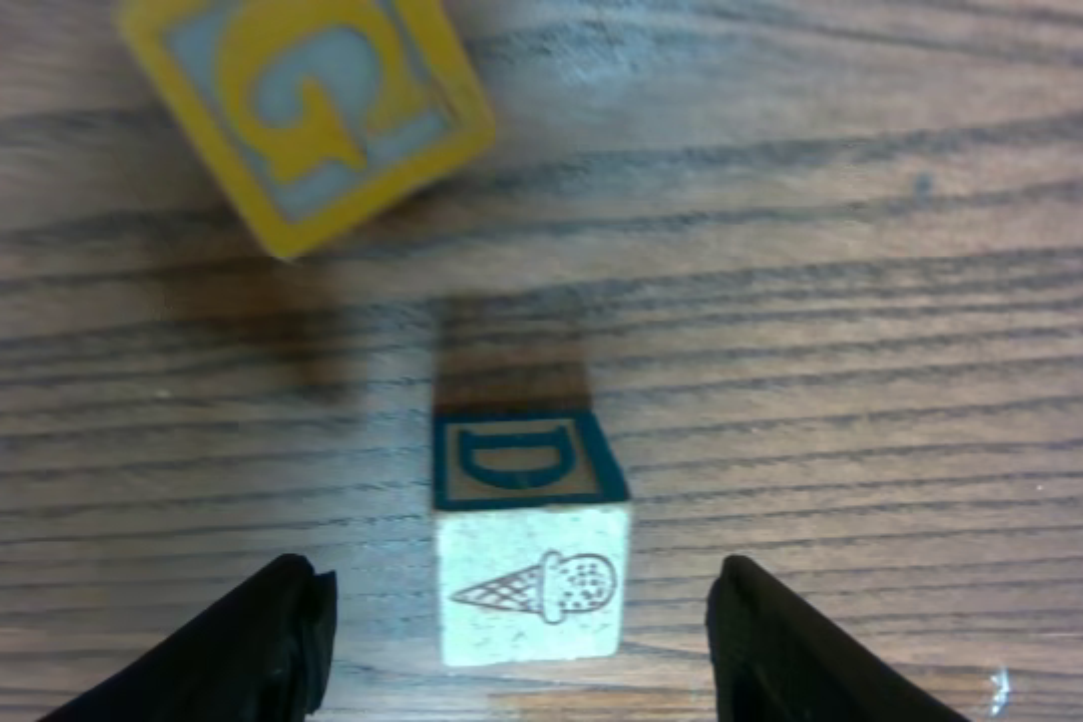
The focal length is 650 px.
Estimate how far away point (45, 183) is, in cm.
9.7
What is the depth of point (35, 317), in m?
0.10
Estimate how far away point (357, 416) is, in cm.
11.7
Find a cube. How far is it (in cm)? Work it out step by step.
Location: (528, 480)
Edges: (528, 414), (537, 659)
Size in pixels = sqrt((537 - 528)**2 + (659 - 414)**2) = 245 px
Actual size ~ 4.0 cm
Depth = focal length * actual size / size in pixels = 650 * 4.0 / 245 = 10.6 cm
